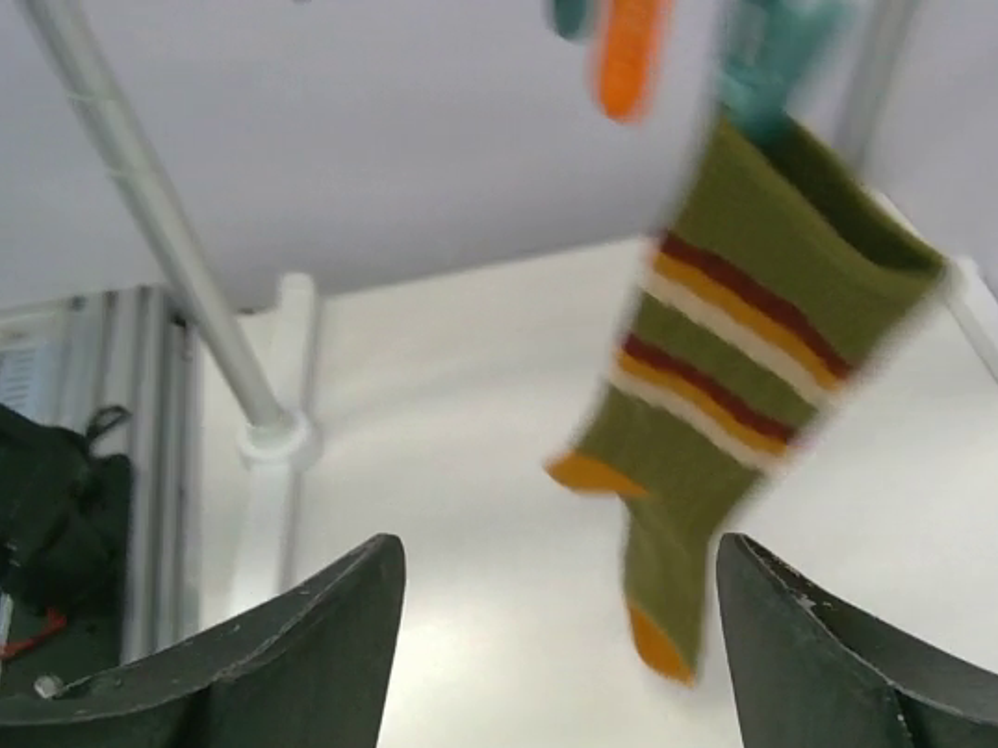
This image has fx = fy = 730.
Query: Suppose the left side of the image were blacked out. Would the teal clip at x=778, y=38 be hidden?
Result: no
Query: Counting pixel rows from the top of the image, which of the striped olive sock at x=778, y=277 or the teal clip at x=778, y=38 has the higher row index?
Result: the striped olive sock
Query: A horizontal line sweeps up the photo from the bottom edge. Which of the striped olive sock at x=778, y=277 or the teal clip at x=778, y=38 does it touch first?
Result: the striped olive sock
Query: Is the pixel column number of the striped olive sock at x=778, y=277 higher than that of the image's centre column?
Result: yes
